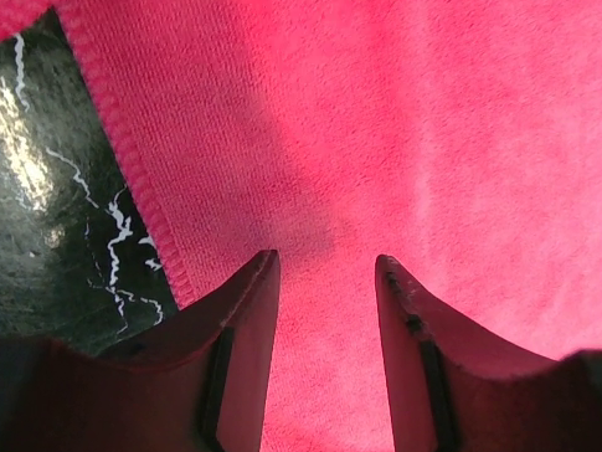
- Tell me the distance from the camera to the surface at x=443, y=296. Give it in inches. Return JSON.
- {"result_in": 7.3}
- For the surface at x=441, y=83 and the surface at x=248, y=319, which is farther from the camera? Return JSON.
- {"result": "surface at x=441, y=83"}
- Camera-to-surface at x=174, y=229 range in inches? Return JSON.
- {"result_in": 5.4}
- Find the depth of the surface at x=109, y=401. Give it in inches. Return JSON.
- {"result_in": 1.9}
